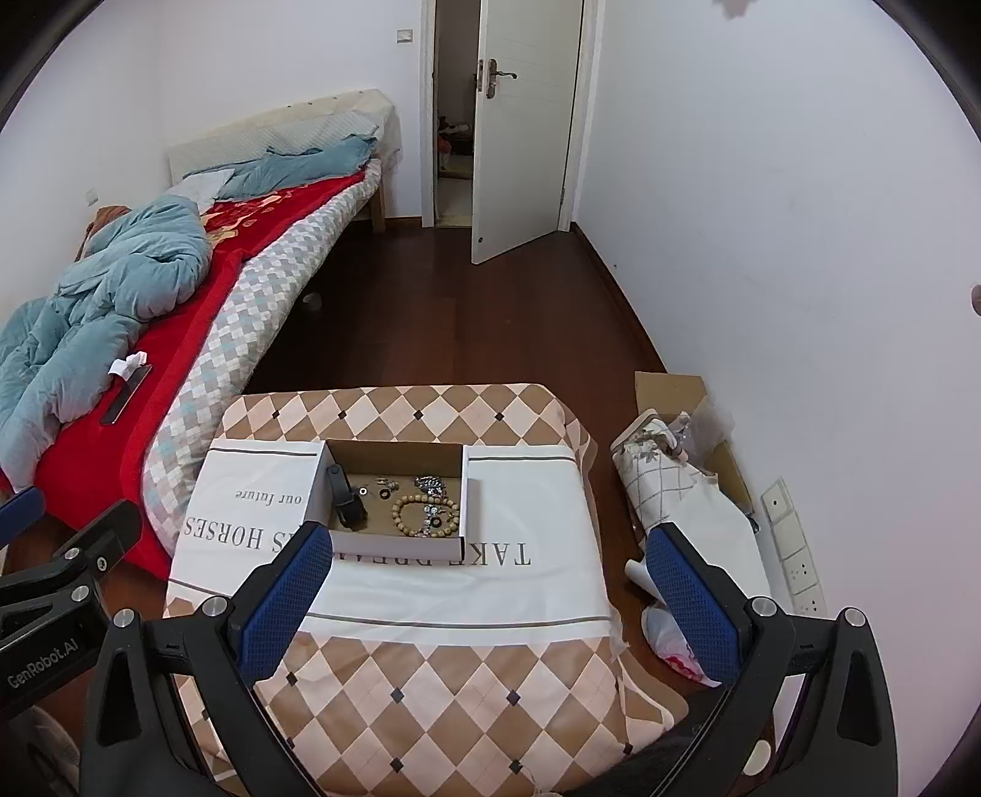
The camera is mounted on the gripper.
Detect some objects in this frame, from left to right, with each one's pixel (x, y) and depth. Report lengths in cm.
blue pillow: [276, 170]; 145.9 cm
black plastic object: [351, 512]; 42.5 cm
open cardboard box: [362, 462]; 47.2 cm
silver metal jewelry: [433, 486]; 47.8 cm
white fabric bag: [655, 476]; 79.3 cm
brown cardboard box: [669, 395]; 94.0 cm

